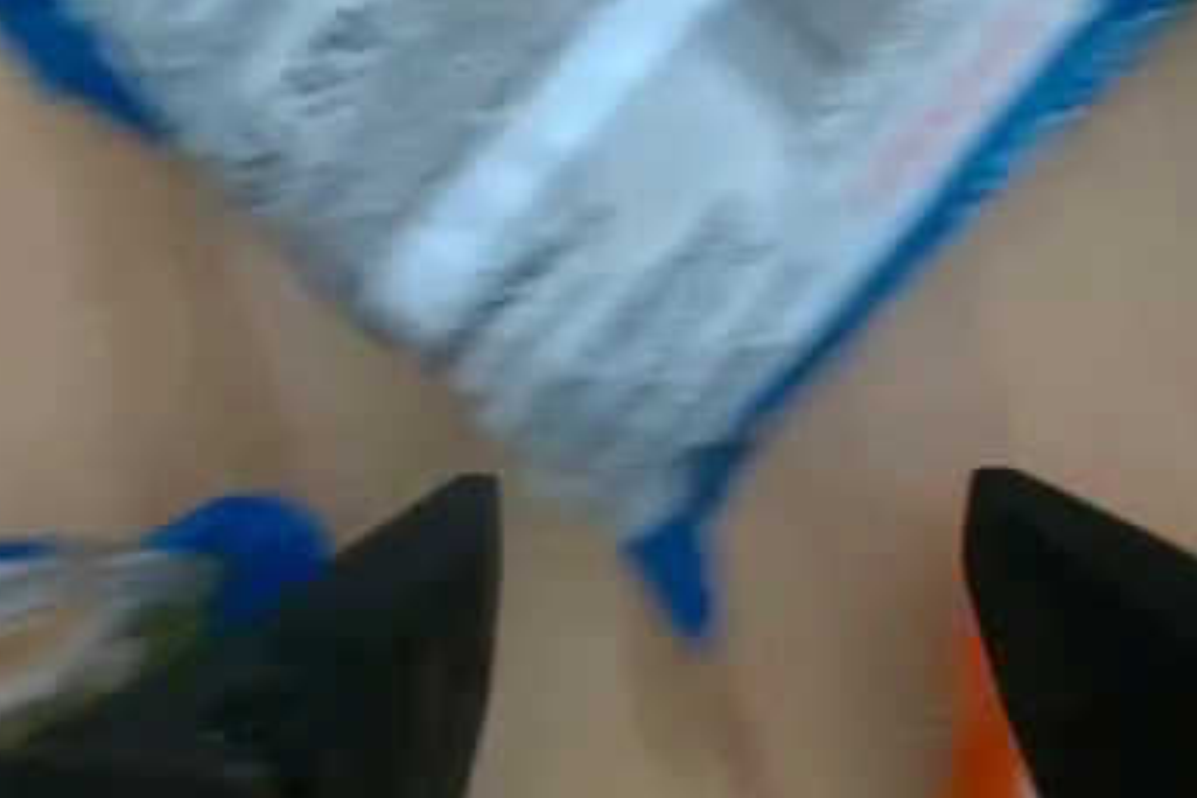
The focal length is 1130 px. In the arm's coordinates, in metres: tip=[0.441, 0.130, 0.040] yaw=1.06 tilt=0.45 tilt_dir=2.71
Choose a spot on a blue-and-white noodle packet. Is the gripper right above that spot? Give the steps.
Blue-and-white noodle packet: at (617, 71)
Where the gripper would land: (712, 488)
Gap right in the picture ~ -0.012 m
Gap up in the picture ~ 0.044 m
Picture right, in the arm's axes = (cos(yaw), sin(yaw)) = (cos(1.06), sin(1.06)) = (0.489, 0.872)
Picture up, in the arm's axes = (-sin(yaw), cos(yaw)) = (-0.872, 0.489)
Move = gap right * picture right + gap up * picture up = -0.012 * (0.489, 0.872) + 0.044 * (-0.872, 0.489) = (-0.044, 0.011) m
Target = tip + move = (0.441, 0.130) + (-0.044, 0.011) = (0.397, 0.141) m
Length of the move = sqrt((-0.044)**2 + 0.011**2) = 0.045 m
Lined up (within 0.02 m)? 0.045 >= 0.02, so no
